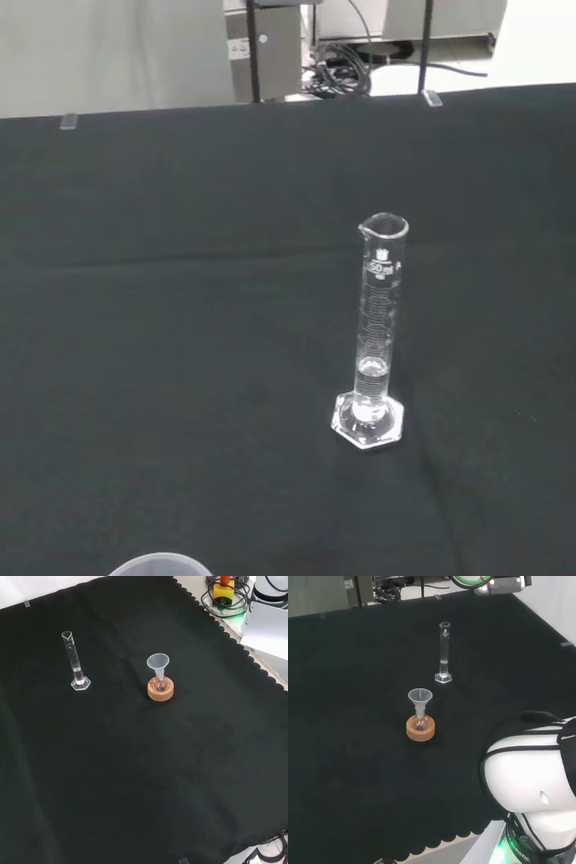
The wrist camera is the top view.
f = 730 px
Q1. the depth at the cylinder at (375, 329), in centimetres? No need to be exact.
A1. 52 cm

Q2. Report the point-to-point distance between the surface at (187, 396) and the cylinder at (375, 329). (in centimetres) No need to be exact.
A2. 19 cm

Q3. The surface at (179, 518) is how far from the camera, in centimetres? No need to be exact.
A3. 53 cm

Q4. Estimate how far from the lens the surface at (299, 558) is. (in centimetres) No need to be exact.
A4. 51 cm

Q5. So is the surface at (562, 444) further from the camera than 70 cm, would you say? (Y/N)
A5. N

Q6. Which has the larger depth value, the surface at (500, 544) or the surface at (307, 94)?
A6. the surface at (307, 94)

